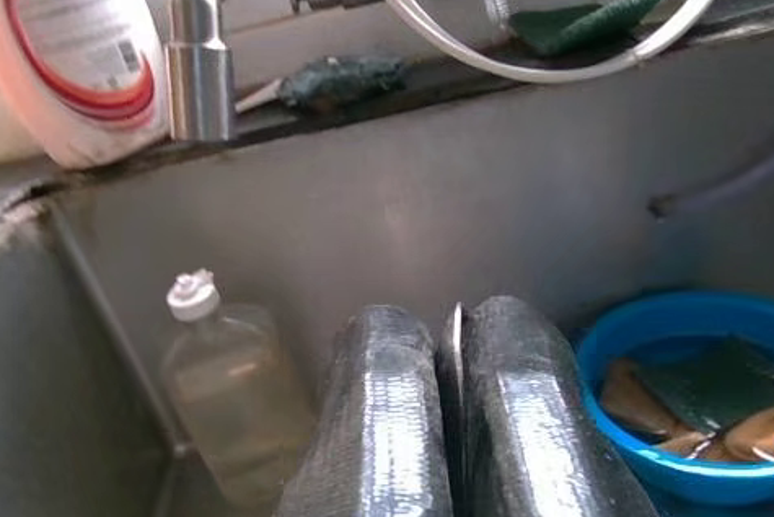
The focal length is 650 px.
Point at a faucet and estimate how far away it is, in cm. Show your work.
Location: (197, 49)
Endpoints: (172, 28), (223, 25)
Apparent size = sqrt((223 - 172)**2 + (28 - 25)**2) = 51 px
True size ~ 1.7 cm
Depth = focal length * true size / apparent size = 650 * 1.7 / 51 = 21.7 cm
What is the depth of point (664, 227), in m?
0.43
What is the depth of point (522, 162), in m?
0.40
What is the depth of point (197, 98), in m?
0.22
